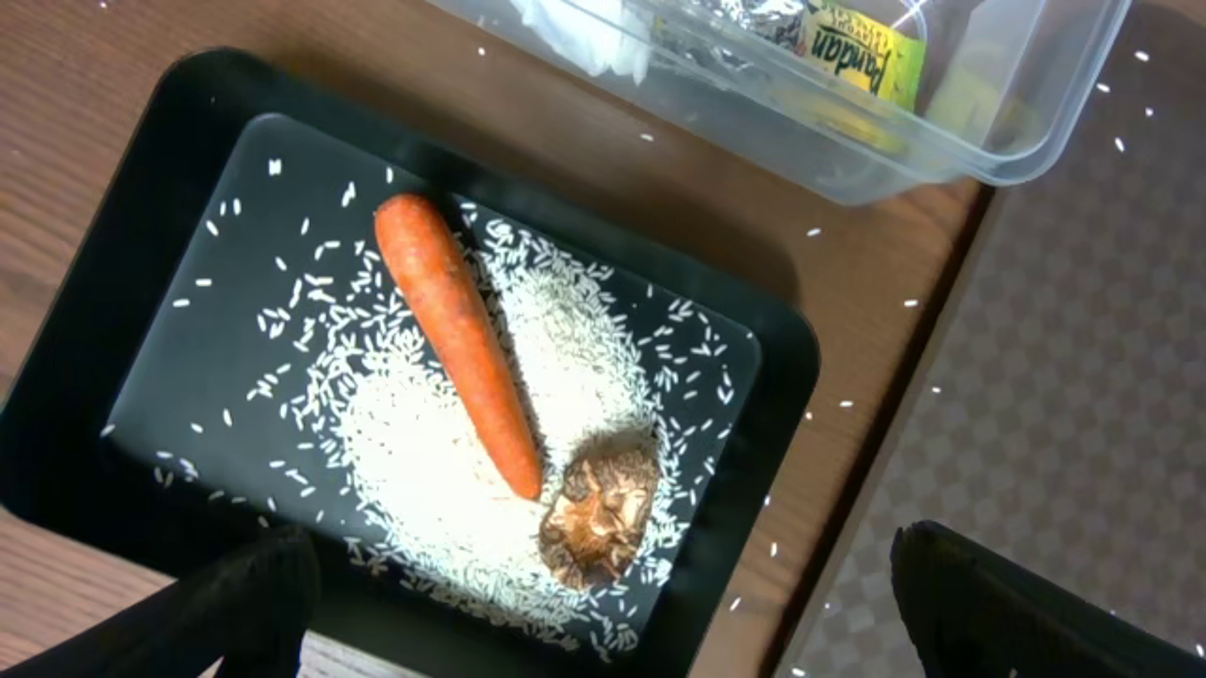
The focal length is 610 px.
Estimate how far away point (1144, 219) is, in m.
0.298
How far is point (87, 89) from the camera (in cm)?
25.7
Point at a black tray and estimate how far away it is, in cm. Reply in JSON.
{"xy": [78, 486], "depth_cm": 24.2}
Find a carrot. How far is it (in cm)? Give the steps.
Pixel: (417, 243)
Edges: (392, 197), (540, 492)
Size in pixels = sqrt((540 - 392)**2 + (492 - 197)**2) = 330 px
Real size ~ 13.3 cm
Distance from the camera = focal length * real size / size in pixels = 610 * 13.3 / 330 = 24.6 cm
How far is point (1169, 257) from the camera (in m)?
0.299
